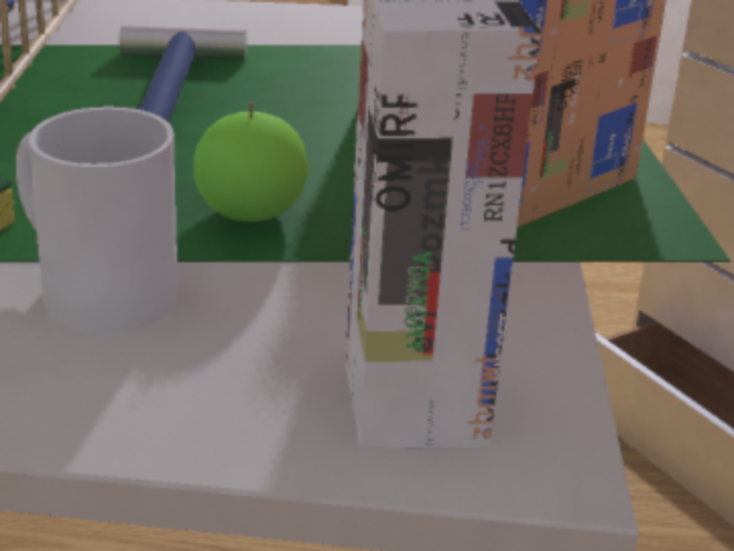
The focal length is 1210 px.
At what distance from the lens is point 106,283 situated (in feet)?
2.16

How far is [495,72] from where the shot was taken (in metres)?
0.51

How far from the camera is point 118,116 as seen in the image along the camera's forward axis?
2.258 feet

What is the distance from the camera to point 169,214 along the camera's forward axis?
0.67 metres

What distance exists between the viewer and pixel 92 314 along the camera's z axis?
66.8 cm

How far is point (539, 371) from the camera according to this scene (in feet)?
2.20

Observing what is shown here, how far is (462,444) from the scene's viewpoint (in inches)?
23.92

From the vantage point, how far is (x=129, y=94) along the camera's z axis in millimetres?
969

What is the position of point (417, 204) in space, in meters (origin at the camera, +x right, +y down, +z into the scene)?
(0.022, -0.031, 0.536)

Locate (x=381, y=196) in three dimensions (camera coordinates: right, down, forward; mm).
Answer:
(6, -35, 532)

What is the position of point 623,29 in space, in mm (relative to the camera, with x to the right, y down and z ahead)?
(163, -158, 791)

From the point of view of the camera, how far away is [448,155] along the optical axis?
1.723 ft

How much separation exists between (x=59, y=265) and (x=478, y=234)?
0.24 meters
